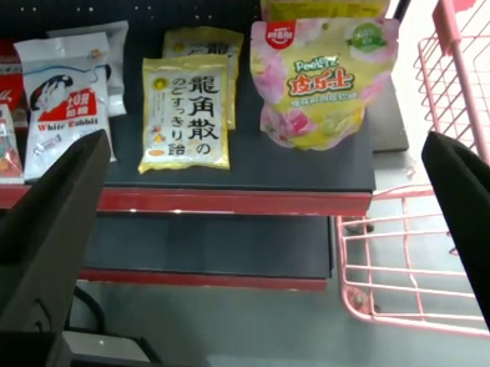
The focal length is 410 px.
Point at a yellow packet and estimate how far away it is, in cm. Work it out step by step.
Location: (186, 81)
Endpoints: (144, 113), (226, 113)
Span in the image = 226 - 144 = 82 px
Actual span ≈ 12.2 cm
Distance from the camera = focal length * actual span / span in the image = 410 * 12.2 / 82 = 61.0 cm
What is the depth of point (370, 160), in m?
0.61
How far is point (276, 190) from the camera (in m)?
0.59
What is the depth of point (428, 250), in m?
1.00
